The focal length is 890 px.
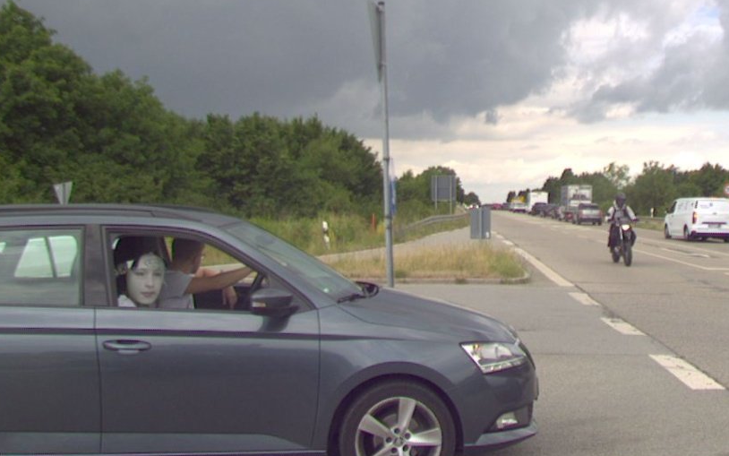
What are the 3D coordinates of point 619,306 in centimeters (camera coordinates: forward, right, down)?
(1274, 373, 112)

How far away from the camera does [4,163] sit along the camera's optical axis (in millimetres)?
34837

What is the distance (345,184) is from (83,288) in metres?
44.2

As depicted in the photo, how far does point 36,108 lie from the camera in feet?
117

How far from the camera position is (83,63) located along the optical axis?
38513 millimetres

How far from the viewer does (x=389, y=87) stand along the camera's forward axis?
8.63m

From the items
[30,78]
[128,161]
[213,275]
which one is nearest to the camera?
[213,275]

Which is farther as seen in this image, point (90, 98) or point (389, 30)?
point (90, 98)

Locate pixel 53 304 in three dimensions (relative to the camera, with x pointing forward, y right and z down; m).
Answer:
(4.47, -1.46, 0.35)

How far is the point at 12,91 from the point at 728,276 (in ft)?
89.4

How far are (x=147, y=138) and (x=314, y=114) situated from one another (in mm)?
21961

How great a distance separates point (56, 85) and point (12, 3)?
13.4 ft

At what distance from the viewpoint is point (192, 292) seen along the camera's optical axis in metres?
5.48

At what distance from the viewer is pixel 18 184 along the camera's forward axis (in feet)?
113

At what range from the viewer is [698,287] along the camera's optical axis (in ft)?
51.9

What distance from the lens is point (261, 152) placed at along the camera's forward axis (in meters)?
45.6

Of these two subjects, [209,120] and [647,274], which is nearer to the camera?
[647,274]

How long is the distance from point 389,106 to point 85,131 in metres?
32.1

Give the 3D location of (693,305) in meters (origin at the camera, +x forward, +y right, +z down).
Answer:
(12.70, 4.84, 1.12)

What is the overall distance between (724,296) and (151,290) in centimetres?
1187

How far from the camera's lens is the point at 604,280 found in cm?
1717

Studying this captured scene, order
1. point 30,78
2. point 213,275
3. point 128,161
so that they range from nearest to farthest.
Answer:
point 213,275 < point 30,78 < point 128,161

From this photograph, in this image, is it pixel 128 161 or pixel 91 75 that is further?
pixel 91 75
